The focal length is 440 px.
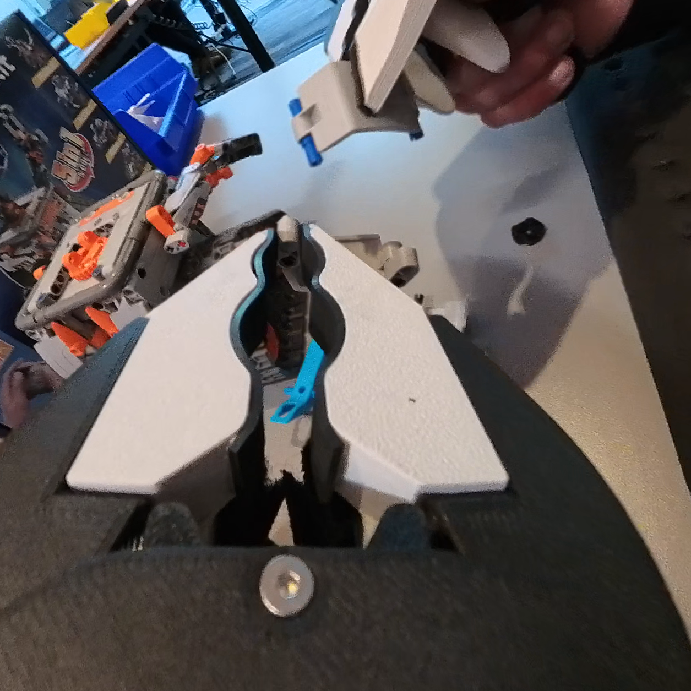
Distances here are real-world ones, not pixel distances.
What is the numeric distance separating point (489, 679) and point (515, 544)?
0.02m

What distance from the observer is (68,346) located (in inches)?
9.00

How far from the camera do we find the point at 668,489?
0.18 m

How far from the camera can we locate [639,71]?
242mm

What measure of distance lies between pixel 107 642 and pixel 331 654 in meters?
0.02

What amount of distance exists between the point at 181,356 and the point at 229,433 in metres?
0.02

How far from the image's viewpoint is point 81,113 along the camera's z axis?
0.38m

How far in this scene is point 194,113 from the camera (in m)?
0.58

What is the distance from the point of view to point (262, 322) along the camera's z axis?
0.345 ft

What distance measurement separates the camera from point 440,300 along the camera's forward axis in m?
0.25

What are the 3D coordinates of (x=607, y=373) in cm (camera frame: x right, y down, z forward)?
(10.5, 0.9, 20.1)

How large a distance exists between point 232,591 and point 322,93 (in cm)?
13.2

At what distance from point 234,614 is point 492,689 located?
1.01 inches

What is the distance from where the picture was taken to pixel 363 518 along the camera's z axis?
8.30 inches

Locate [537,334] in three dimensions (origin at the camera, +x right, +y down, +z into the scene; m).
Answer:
(0.087, -0.008, 0.221)

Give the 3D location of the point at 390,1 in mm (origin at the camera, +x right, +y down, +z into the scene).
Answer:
(14, -109, 127)

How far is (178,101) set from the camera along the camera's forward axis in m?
0.53
